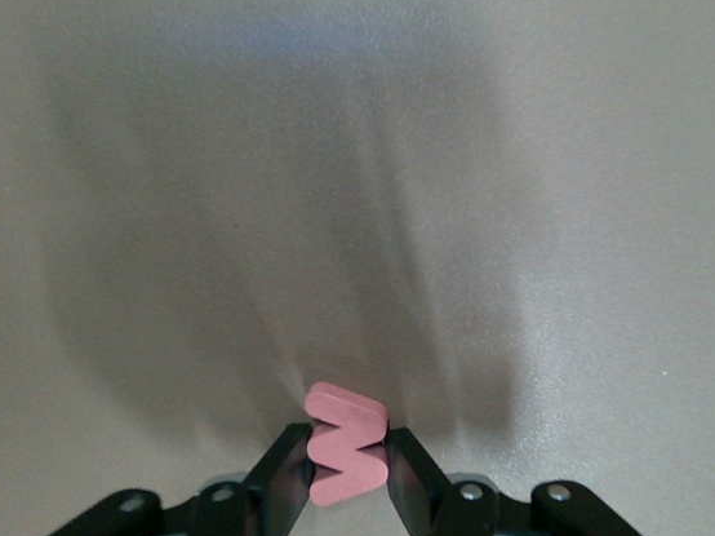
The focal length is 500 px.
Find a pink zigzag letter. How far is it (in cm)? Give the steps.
Position in the image: (347, 455)
Opposite edges: (345, 390), (351, 496)
Size in the image = sqrt((351 - 345)**2 + (496 - 390)**2) = 106 px
True size ~ 3.2 cm
Distance = focal length * true size / size in the image = 500 * 3.2 / 106 = 15.1 cm
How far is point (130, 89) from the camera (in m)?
0.144
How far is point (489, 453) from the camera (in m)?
0.152
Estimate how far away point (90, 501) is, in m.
0.158
